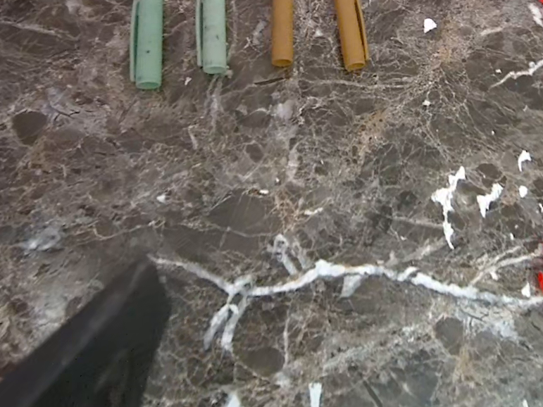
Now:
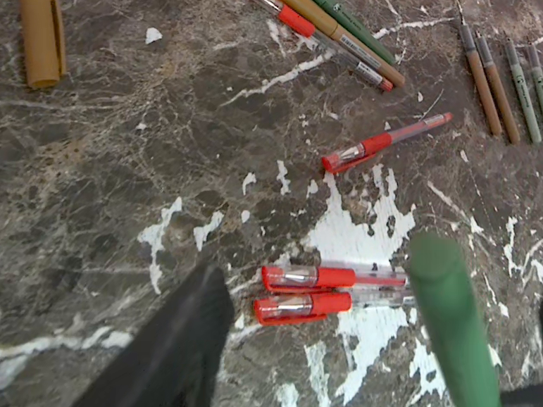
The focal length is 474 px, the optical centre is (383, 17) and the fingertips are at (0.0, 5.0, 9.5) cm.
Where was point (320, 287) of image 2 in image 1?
out of view
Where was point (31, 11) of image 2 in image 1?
[342, 11]
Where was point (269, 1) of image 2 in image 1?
out of view
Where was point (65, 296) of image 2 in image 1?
[382, 236]
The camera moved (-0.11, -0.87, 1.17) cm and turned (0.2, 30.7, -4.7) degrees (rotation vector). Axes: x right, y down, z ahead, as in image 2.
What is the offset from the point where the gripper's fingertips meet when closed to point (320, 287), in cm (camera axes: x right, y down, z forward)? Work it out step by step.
In image 1: out of view, so can't triangulate
Depth ≈ 29.5 cm
Right of the camera ≈ -3.9 cm
Down from the camera ≈ 15.8 cm
From the fingertips = (right, down, depth) − fingertips = (-3.9, 15.8, 29.5) − (0.0, 5.0, 9.5) = (-3.9, 10.8, 20.0) cm
Is that point where the fingertips would close? no
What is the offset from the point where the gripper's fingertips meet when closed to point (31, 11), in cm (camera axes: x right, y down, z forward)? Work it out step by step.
In image 1: (342, 11)
Lens distortion: small
Without the rotation = (342, 11) rotated by (-0.2, -30.7, 4.7) degrees = (44, -5)
Shift in y = -5 − 11 = -16 px
Pixels from centre = -5 − 17 = -22 px
Depth = (focal length × move down − pixels from centre × move ahead) ÷ shift = (474 × (-0.87) − (-22) × 1.17) ÷ (-16) = (-412.38 − (-25.74)) ÷ (-16) = -386.64 ÷ (-16) = 24.2 cm
Right of the camera = (x − centre x) × depth ÷ focal length = (31 − 383) × 24.2 ÷ 474 = -18.0 cm
Down from the camera = (y − centre y) × depth ÷ focal length = (11 − 17) × 24.2 ÷ 474 = -0.3 cm
From the fingertips = (right, down, depth) − fingertips = (-18.0, -0.3, 24.2) − (0.0, 5.0, 9.5) = (-18.0, -5.3, 14.7) cm
Is that point where the fingertips would close? no
